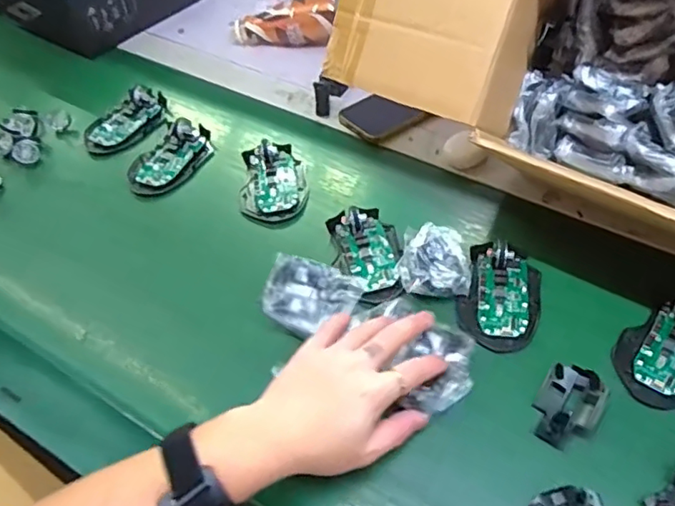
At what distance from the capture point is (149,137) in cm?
72.9

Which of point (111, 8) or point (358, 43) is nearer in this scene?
point (358, 43)

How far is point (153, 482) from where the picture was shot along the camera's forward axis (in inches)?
13.84

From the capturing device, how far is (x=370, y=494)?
0.415m

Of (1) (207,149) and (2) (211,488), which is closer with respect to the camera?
(2) (211,488)

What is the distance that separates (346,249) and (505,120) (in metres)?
0.197

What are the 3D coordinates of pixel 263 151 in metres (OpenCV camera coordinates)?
(-0.080, -0.113, 0.659)

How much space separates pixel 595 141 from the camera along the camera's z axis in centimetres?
51.2

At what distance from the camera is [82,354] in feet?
1.720

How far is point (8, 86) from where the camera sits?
3.322 ft

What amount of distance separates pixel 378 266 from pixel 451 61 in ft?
0.643

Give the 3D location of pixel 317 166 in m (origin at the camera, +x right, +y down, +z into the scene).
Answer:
(-0.021, -0.096, 0.659)

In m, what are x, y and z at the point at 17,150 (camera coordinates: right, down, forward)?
(-0.370, -0.117, 0.723)

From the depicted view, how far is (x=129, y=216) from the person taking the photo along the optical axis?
2.151 ft

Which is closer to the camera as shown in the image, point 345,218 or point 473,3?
point 473,3

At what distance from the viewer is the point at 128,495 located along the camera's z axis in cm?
33.9

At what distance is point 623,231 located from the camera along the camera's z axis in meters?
0.561

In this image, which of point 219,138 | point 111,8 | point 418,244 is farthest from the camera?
point 111,8

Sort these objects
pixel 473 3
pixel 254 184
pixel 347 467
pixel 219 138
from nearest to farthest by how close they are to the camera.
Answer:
pixel 347 467, pixel 473 3, pixel 254 184, pixel 219 138

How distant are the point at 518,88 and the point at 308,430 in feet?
1.186

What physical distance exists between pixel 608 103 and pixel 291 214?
32.9 cm

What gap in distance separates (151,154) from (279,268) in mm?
275

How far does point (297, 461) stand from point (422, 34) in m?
0.357
